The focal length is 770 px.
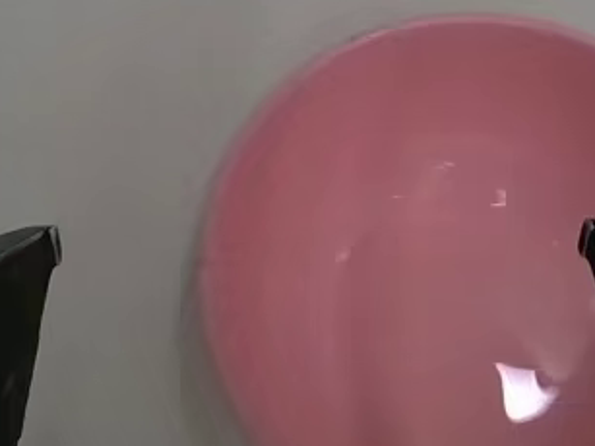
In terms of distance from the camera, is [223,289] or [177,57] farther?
[177,57]

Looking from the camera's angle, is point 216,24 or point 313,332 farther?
point 216,24

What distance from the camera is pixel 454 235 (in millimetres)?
210

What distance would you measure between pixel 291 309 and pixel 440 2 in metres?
0.114

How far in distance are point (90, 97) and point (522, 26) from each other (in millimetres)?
134

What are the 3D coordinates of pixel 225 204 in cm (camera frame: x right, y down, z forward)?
(-1.8, -0.5, 18.8)

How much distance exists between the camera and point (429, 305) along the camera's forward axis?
206mm

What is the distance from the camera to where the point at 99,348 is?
8.26 inches

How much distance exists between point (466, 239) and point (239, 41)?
0.320 feet

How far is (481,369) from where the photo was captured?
198 millimetres

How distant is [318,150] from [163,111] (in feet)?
0.200

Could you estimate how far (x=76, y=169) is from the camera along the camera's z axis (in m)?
0.234

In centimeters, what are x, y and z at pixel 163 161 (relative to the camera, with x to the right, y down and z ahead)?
(-4.1, -1.9, 23.1)

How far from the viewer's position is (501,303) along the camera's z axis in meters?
0.204

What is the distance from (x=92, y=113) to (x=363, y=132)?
90 mm

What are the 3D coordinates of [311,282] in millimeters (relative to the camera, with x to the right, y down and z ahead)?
(4, 15, 204)

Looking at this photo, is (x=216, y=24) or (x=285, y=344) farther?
(x=216, y=24)

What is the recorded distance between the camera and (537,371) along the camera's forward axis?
196 mm

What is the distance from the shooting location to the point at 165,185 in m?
0.228

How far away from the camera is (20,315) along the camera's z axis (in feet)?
0.287
